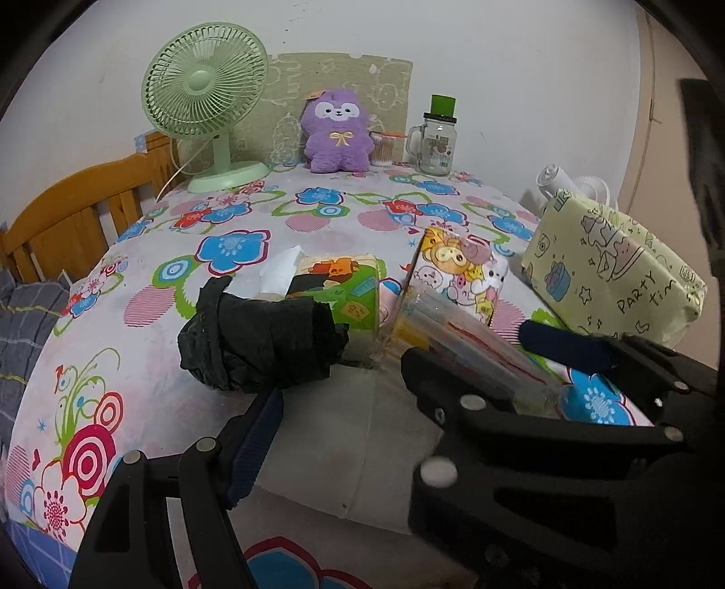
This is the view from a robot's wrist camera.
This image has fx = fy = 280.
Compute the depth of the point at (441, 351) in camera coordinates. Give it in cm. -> approx. 11.7 centimetres
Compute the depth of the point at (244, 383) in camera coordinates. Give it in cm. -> approx. 11.5 centimetres
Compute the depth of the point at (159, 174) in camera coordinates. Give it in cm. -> approx. 44.6 centimetres
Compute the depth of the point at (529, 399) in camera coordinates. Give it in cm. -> approx. 11.5 centimetres
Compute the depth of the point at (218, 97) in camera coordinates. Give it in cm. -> approx. 28.0 centimetres
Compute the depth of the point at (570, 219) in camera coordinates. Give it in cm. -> approx. 17.0 centimetres
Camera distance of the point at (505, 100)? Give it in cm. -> approx. 52.7 centimetres
